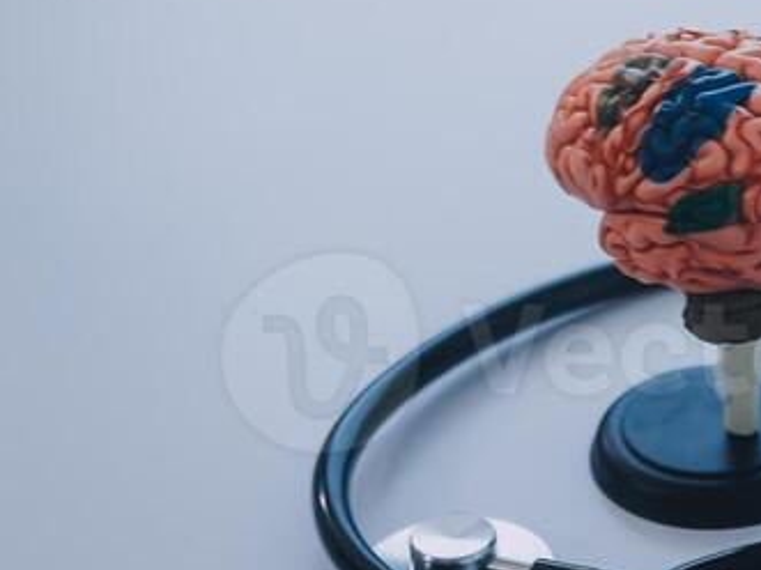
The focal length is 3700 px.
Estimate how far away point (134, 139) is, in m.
1.028
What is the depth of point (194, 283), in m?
0.974
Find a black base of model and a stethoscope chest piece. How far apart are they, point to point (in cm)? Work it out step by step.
Black base of model: pixel (709, 463), depth ≈ 90.1 cm
Stethoscope chest piece: pixel (465, 564), depth ≈ 87.3 cm
Difference across the image ≈ 6.0 cm
Depth difference = 90.1 - 87.3 = 2.8 cm
Distance = √(difference across the image² + depth difference²) = √(6.0² + 2.8²) = 6.6 cm
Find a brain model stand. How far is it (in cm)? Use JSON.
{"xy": [732, 247], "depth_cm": 85.2}
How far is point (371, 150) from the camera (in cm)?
101.6
